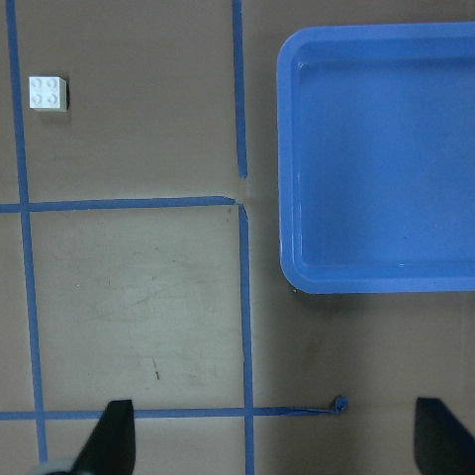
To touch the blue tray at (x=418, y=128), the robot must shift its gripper 0.172 m right, 0.137 m up and 0.344 m forward.
